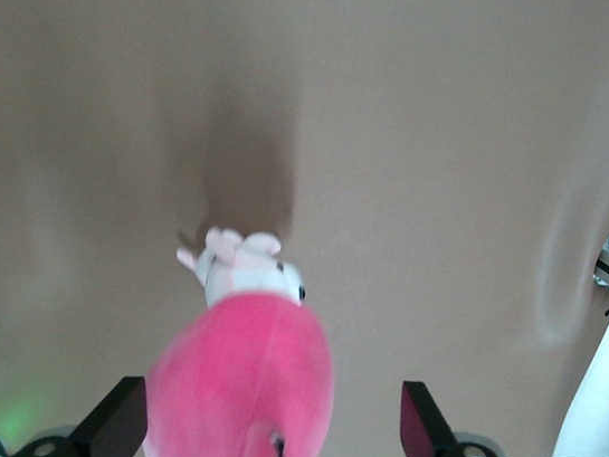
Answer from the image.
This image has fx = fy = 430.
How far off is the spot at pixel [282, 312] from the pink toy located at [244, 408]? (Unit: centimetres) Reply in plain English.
The distance from the pink toy located at [244, 408] to the spot at pixel [282, 312] is 7.5cm.

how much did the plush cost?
Can't tell from a photo.

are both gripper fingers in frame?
Yes, both are visible.

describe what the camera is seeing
A pink and white plush toy sits between two dark gripper fingers over a plain beige surface, with part of a white object at the right edge.

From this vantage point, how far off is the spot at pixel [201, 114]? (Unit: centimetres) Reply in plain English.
By my estimate, the spot at pixel [201, 114] is 54.1cm from the camera.

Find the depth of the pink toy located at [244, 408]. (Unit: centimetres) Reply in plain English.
The estimated depth of the pink toy located at [244, 408] from the camera is 22.4cm.

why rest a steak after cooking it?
Resting lets the juices settle back into the meat so less runs out when you cut it.

